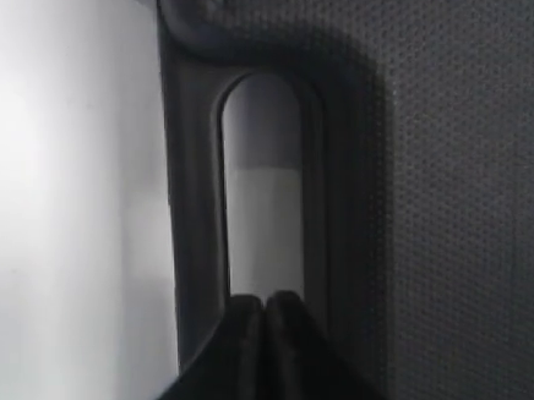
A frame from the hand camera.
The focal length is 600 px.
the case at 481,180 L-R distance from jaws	5.2 cm right
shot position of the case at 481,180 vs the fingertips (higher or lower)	higher
